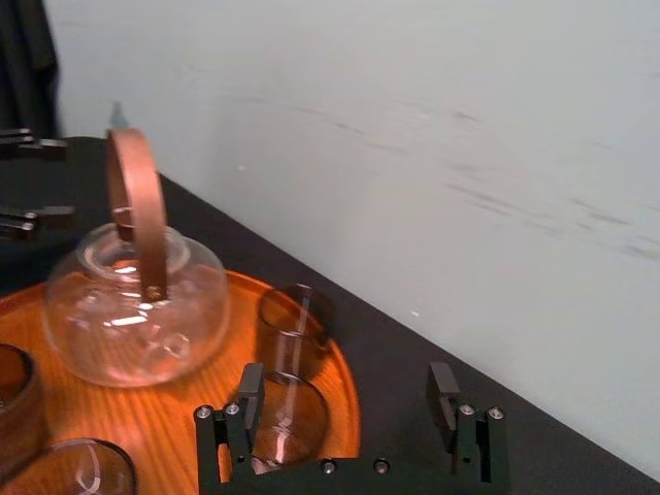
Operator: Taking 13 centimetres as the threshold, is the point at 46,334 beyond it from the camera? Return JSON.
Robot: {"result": true}
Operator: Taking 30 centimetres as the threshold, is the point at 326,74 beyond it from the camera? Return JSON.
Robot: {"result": true}
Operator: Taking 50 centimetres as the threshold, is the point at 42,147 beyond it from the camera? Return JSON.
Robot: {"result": false}
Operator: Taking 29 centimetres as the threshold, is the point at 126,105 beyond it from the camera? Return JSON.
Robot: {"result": true}
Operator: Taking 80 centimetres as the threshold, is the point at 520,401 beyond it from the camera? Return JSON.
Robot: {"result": false}
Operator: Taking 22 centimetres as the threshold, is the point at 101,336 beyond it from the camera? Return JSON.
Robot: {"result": true}
